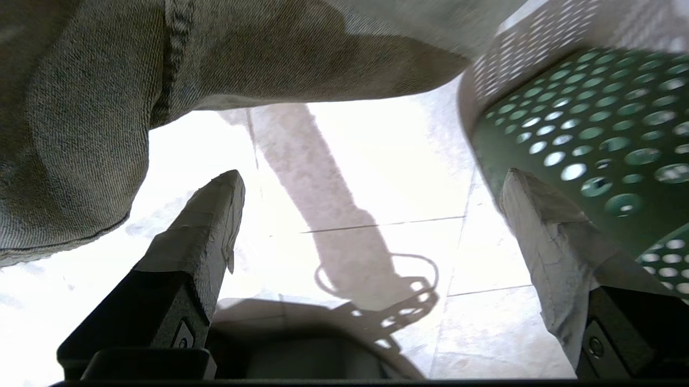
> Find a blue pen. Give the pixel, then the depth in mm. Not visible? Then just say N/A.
N/A
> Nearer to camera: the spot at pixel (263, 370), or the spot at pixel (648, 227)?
the spot at pixel (648, 227)
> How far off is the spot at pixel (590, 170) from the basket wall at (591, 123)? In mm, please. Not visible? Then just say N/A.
65 mm
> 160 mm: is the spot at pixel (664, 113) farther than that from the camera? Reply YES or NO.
YES
